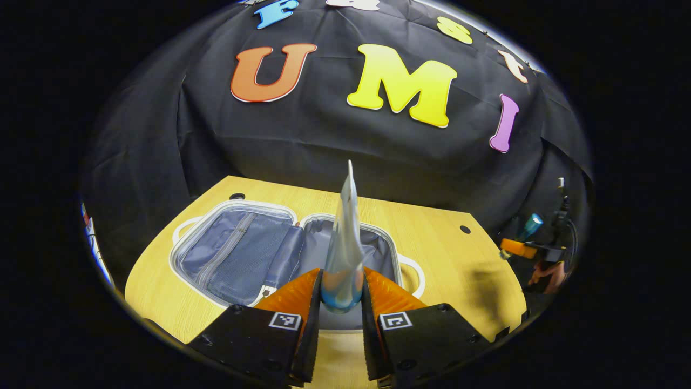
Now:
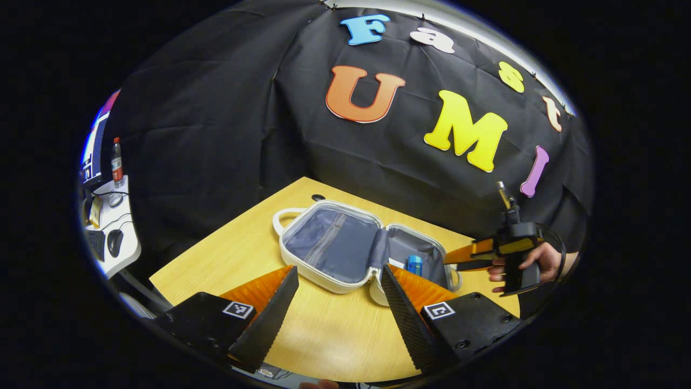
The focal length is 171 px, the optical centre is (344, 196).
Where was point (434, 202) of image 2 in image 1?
[380, 175]
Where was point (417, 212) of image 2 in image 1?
[362, 190]
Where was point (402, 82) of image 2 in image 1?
[314, 47]
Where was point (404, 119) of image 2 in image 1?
[319, 85]
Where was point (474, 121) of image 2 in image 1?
[410, 71]
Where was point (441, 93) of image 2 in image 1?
[362, 47]
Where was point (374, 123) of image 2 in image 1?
[285, 98]
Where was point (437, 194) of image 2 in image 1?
[380, 165]
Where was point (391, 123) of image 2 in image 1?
[304, 93]
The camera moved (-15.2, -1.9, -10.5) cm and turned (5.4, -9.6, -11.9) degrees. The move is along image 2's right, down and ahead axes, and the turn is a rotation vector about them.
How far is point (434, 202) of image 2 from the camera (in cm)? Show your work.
Same point in image 1: (380, 175)
Lens distortion: too large to triangulate
Depth ≈ 63.3 cm
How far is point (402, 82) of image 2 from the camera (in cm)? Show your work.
Same point in image 1: (314, 47)
Lens distortion: too large to triangulate
Depth ≈ 47.3 cm
